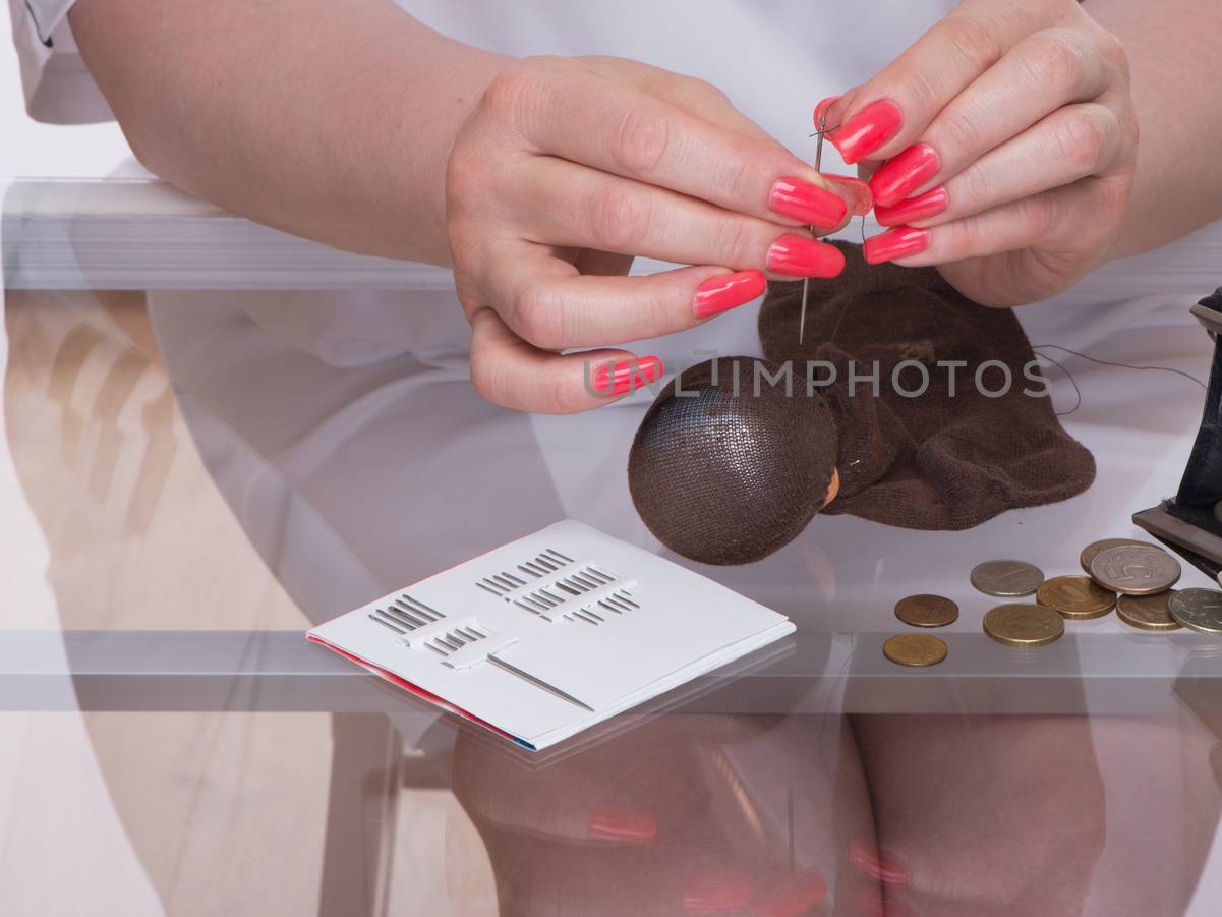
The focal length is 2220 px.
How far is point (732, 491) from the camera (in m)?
0.62
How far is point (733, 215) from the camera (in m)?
0.61
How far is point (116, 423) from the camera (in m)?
0.75
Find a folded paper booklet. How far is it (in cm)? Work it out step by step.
Position in the image: (550, 633)
Edges: (311, 637), (786, 618)
Size in the image = √((786 - 311)² + (637 - 618)²) = 475 px
True size ≈ 12.9 cm
Depth = focal length · true size / size in the image = 2220 · 12.9 / 475 = 60.3 cm
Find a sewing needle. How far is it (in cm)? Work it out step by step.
Position in the image: (811, 229)
Edges: (800, 345), (822, 110)
Size in the image = √((822 - 800)² + (345 - 110)²) = 236 px
True size ≈ 6.8 cm
Depth = focal length · true size / size in the image = 2220 · 6.8 / 236 = 64.0 cm
